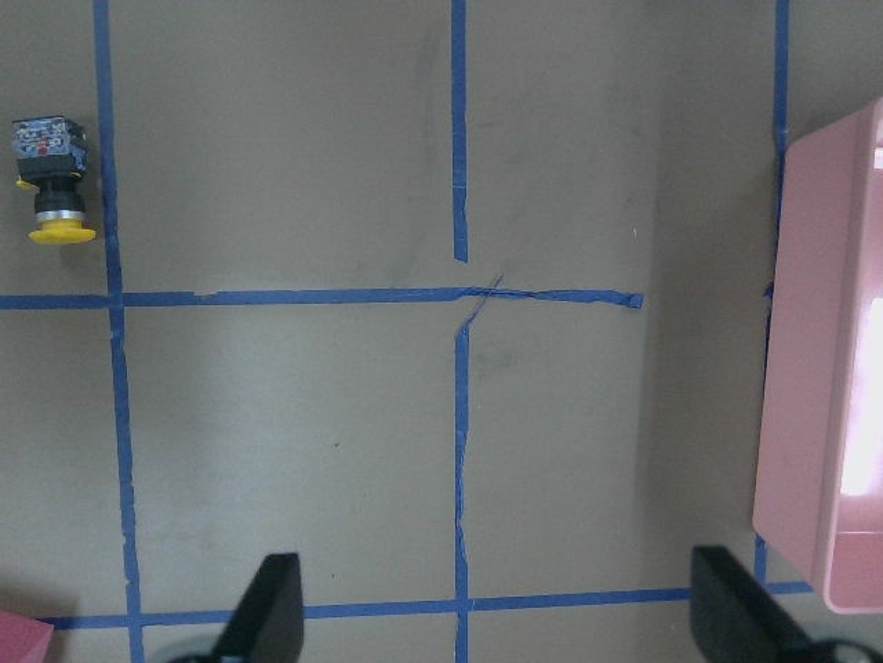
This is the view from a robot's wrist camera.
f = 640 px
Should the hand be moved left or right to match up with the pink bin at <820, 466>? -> Going by the photo, right.
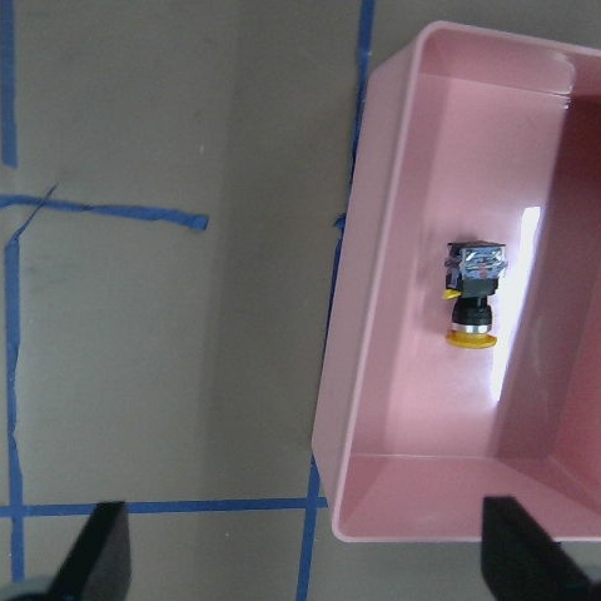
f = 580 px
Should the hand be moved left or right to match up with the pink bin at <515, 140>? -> Going by the photo, right.
